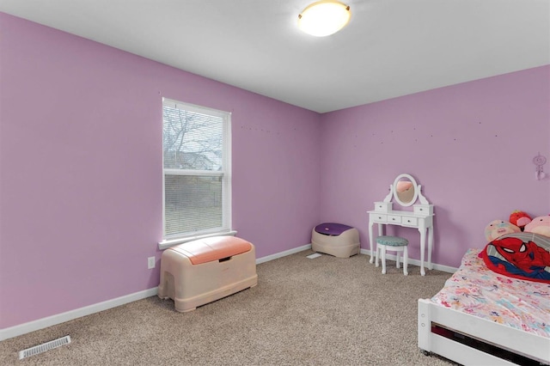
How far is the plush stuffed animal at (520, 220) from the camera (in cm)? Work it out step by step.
Edges: (511, 212), (527, 224)
Actual size ~ 20.9 cm
Apparent size = sqrt((527 - 511)**2 + (224 - 212)**2) = 20 px
Focal length ~ 270 px
Distance = focal length * actual size / apparent size = 270 * 20.9 / 20 = 282.1 cm
